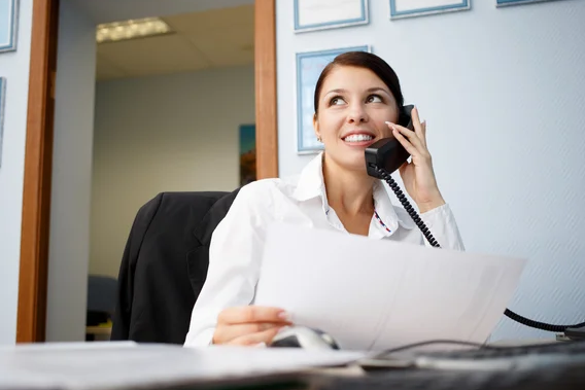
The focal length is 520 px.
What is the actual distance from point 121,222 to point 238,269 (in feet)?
13.6

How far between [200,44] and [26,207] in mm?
2447

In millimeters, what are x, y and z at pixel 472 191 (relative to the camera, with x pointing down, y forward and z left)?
(-11, 1772, -615)

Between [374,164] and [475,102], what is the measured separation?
0.81 meters

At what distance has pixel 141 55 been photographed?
4.46 metres

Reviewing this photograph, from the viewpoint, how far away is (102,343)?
0.54 metres

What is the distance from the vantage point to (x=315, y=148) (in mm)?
1914

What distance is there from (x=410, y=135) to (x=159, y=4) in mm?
1737

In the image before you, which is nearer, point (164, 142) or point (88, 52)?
point (88, 52)

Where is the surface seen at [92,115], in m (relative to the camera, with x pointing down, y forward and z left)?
(-0.42, 2.72, 1.05)

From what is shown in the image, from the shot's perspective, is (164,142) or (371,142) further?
(164,142)

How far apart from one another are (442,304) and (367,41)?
4.96 feet

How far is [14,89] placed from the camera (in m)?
2.33

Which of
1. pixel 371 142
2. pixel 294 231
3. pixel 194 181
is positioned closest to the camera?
pixel 294 231

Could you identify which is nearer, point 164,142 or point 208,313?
point 208,313

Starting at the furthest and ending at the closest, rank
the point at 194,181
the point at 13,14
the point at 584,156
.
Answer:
the point at 194,181 > the point at 13,14 > the point at 584,156

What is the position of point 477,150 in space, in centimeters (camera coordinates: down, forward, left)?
(-15, 179, -64)

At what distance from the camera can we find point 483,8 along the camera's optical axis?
1.84m

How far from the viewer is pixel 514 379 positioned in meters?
0.28

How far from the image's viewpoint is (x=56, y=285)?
7.72ft

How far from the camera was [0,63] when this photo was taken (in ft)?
7.78

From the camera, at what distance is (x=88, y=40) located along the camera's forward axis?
2.68 m

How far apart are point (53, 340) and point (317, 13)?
179 cm
